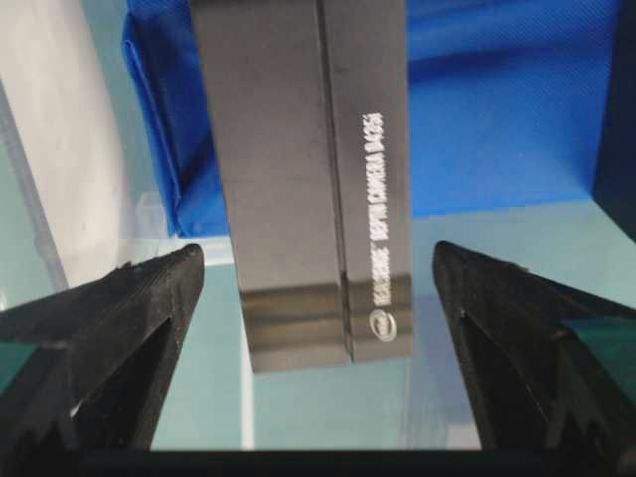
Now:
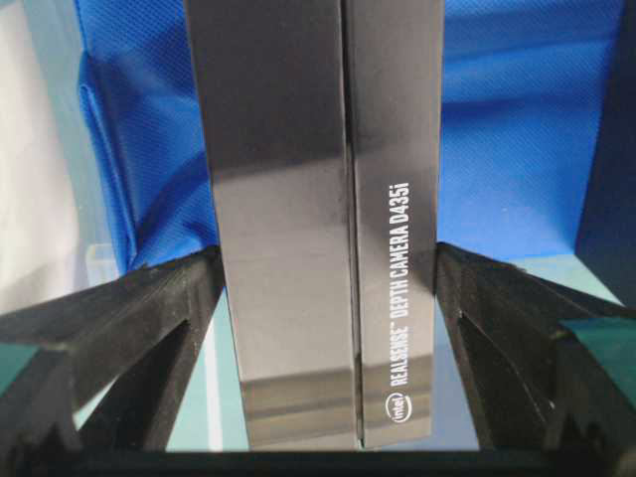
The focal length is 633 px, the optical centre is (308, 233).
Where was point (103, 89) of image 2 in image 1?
[146, 46]
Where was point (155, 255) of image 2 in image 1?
[197, 198]
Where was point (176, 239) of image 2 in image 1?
[214, 183]
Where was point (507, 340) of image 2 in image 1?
on the gripper
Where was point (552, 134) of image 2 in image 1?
[564, 80]
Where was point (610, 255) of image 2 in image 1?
[623, 196]
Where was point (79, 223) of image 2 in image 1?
[125, 160]
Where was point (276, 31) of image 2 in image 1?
out of view
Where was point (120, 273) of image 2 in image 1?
[165, 213]
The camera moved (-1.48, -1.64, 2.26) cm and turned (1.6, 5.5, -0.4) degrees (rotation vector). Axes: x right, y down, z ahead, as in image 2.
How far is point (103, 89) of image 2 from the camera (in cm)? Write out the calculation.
Same point in image 1: (146, 46)
Lens distortion: small
Corrected for the turn = (146, 46) rotated by (-1.6, -5.5, 0.4) degrees = (82, 58)
Parallax in y = 58 - 89 = -31 px
Pixels from centre = 58 - 233 = -175 px
Depth = (focal length · move down - pixels from centre · move ahead) / parallax = (633 · (-1.64) - (-175) · 2.26) / (-31) = (-1038.12 - (-395.5)) / (-31) = -642.62 / (-31) = 20.7 cm
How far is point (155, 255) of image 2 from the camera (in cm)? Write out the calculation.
Same point in image 1: (197, 198)
Lens distortion: small
Corrected for the turn = (197, 198) rotated by (-1.6, -5.5, 0.4) degrees = (133, 214)
Parallax in y = 214 - 255 = -41 px
Pixels from centre = 214 - 233 = -19 px
Depth = (focal length · move down - pixels from centre · move ahead) / parallax = (633 · (-1.64) - (-19) · 2.26) / (-41) = (-1038.12 - (-42.94)) / (-41) = -995.18 / (-41) = 24.3 cm
